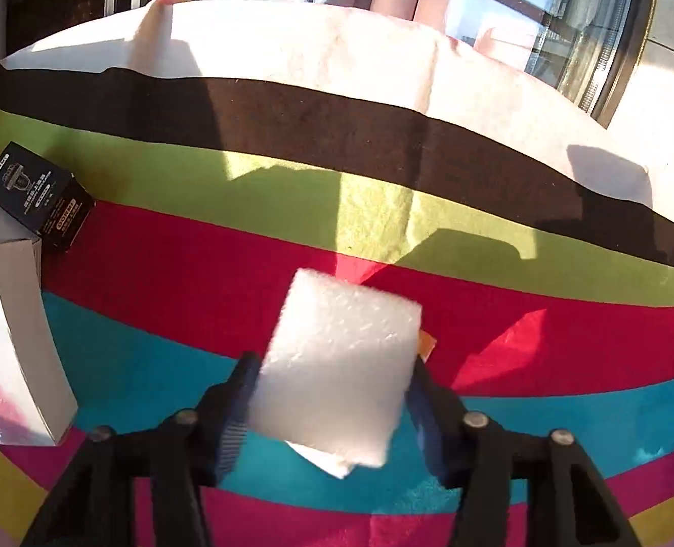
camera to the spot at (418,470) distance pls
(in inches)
The estimated depth of the spot at (418,470) from the camera is 4.8 inches.
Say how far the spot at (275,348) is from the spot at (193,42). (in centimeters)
The straight-line distance between the spot at (275,348) and the spot at (193,42) is 18.2 centimeters.
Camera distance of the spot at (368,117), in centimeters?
From the lens, the spot at (368,117) is about 15.1 centimeters away.
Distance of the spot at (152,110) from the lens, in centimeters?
The camera is separated from the spot at (152,110) by 14.4 centimeters.
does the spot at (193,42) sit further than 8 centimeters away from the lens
yes
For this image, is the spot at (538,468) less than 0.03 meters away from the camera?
no
